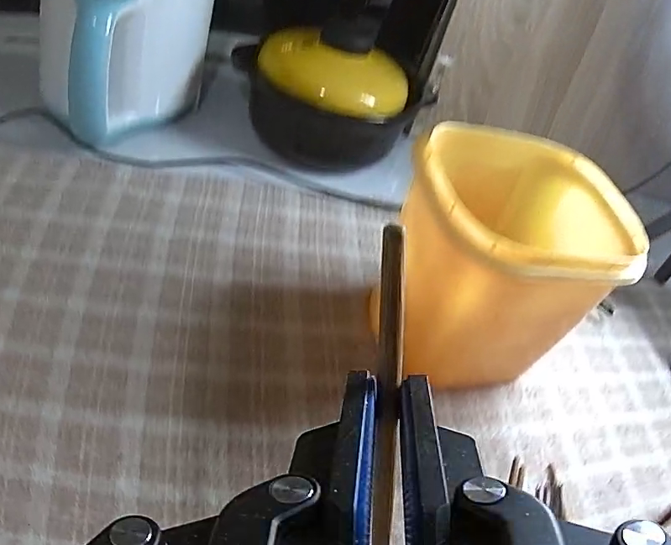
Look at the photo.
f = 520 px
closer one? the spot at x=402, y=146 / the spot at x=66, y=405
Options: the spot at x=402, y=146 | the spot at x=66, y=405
the spot at x=66, y=405
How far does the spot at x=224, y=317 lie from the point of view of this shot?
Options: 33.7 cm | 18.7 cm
33.7 cm
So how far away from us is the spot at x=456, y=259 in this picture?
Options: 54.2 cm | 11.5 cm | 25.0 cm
25.0 cm
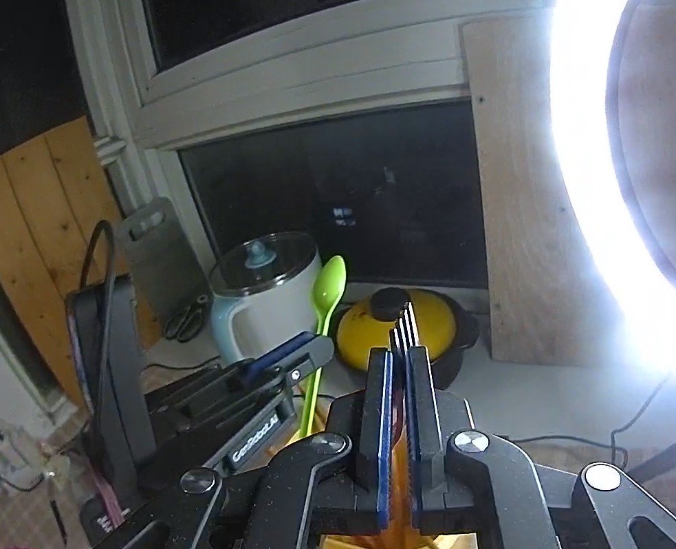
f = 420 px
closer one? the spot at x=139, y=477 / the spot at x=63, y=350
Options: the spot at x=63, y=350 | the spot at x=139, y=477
the spot at x=139, y=477
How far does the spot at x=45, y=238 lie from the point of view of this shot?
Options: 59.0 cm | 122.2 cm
59.0 cm
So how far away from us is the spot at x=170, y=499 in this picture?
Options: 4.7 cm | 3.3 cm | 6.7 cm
6.7 cm
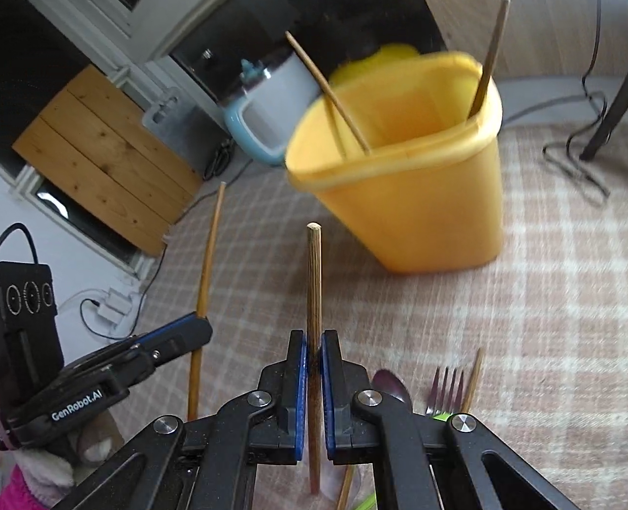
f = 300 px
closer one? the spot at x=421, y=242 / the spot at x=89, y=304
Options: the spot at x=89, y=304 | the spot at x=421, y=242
the spot at x=421, y=242
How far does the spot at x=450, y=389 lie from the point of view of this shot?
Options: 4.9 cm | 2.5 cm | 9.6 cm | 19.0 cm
19.0 cm
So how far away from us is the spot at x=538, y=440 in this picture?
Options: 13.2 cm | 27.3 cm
13.2 cm
